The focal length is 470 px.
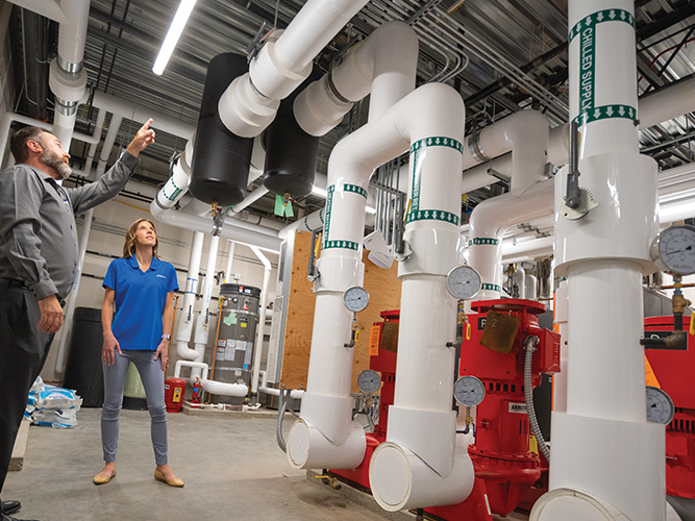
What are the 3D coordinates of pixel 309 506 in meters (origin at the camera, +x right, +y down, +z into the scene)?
(-0.21, 1.35, 2.58)

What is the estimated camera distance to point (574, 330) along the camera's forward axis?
165 cm

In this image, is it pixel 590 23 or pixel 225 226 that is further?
pixel 225 226

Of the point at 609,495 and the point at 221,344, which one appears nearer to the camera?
the point at 609,495

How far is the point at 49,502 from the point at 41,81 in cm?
405

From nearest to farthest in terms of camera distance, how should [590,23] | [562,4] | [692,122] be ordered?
[590,23] < [562,4] < [692,122]

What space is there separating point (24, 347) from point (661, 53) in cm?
453

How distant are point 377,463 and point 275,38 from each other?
2531 millimetres

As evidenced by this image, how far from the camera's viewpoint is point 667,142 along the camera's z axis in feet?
15.8

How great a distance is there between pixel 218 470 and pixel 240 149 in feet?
7.58

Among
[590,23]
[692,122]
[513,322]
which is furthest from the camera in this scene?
[692,122]

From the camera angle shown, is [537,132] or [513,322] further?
[537,132]

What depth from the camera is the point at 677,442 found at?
2246 millimetres

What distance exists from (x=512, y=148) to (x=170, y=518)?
360cm

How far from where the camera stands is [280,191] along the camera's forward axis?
385 centimetres

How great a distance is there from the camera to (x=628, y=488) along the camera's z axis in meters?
1.43

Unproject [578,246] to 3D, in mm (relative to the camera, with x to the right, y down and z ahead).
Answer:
(785, -48, 1649)

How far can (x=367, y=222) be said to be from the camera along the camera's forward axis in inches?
291

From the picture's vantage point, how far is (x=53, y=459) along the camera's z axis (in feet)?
9.73

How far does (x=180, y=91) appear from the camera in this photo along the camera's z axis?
16.9 feet

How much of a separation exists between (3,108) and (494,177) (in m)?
5.12

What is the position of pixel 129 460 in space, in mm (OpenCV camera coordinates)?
(-1477, 1351, 3130)

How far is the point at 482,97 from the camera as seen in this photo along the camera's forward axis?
4.44 meters
